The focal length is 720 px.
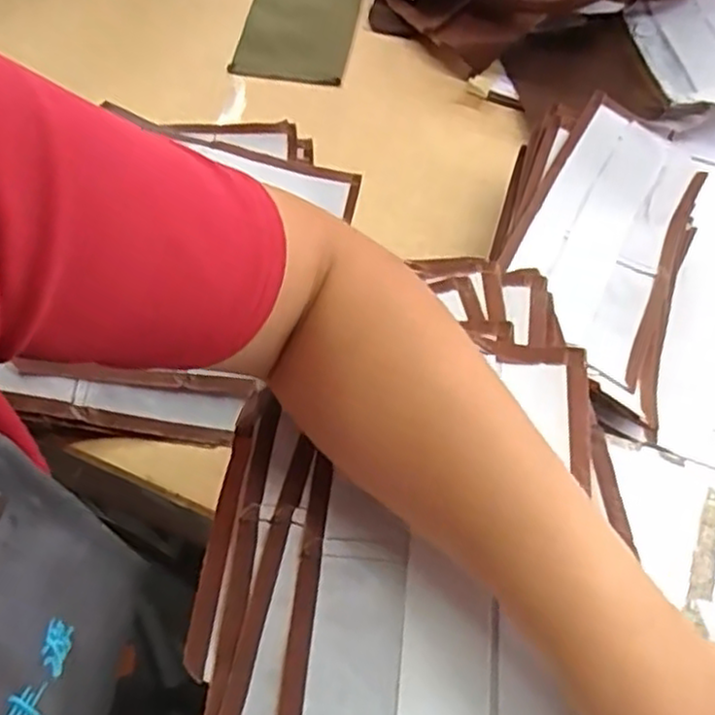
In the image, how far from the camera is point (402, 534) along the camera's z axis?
312 millimetres

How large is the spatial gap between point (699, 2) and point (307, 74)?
38.4 cm

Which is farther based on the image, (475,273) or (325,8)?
(325,8)

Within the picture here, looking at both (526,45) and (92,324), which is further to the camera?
(526,45)

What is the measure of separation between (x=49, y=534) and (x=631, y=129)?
1.615ft

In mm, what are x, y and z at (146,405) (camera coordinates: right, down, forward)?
(-143, 33, 486)

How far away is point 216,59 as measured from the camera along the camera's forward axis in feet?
2.25

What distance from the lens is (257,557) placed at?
32.0 cm

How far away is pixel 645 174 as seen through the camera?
1.757ft

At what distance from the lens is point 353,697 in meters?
0.29

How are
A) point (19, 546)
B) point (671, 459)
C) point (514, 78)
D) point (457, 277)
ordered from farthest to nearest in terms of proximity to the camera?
1. point (514, 78)
2. point (457, 277)
3. point (671, 459)
4. point (19, 546)

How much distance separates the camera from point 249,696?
290 mm

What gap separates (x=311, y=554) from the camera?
0.31 meters

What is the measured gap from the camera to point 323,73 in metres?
0.69

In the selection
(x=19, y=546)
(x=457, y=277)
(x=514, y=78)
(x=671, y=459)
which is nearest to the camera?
(x=19, y=546)

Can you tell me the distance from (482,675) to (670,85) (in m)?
0.58

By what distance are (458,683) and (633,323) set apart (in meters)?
0.28

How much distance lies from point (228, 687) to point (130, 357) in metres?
0.14

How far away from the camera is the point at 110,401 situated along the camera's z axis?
48.2cm

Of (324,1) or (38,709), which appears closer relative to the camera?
(38,709)

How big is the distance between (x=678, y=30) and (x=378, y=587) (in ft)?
2.06

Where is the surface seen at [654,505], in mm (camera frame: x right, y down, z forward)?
(138, 69, 336)

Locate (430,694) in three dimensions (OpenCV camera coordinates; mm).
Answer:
(29, 133, 284)
